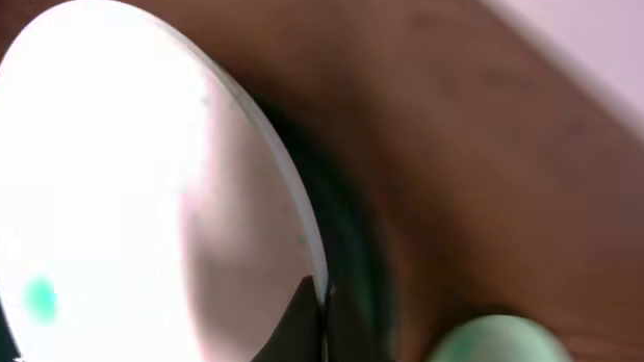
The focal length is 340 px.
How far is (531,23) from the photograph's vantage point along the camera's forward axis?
16.24 inches

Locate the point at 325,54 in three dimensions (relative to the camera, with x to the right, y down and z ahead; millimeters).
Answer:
(3, -118, 315)

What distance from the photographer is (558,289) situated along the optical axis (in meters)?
0.370

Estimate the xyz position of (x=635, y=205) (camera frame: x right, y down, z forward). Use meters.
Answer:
(0.405, 0.032, 0.439)

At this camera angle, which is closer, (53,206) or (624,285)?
(53,206)

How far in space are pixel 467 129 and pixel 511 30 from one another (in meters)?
0.156

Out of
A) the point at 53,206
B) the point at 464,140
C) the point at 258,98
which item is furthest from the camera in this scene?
the point at 464,140

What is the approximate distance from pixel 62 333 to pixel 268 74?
227mm

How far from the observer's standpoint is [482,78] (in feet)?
1.247

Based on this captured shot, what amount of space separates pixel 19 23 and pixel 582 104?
0.584m

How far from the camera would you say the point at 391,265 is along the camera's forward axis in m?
0.305

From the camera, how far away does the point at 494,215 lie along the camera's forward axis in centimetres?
35.5

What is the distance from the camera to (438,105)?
0.352 meters

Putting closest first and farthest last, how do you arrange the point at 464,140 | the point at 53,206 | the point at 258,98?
the point at 53,206
the point at 258,98
the point at 464,140

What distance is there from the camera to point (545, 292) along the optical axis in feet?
1.190

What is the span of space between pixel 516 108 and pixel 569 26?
0.393ft

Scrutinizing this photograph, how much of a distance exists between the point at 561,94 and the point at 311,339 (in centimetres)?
48.8

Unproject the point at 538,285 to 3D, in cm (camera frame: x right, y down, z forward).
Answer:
(23.1, 11.2, 36.1)

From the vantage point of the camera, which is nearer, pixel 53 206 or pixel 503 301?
pixel 53 206

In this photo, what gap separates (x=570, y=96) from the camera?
1.405 feet

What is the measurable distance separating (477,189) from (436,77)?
12.5cm

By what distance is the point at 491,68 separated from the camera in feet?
1.272

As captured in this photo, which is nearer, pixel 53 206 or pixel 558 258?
pixel 53 206
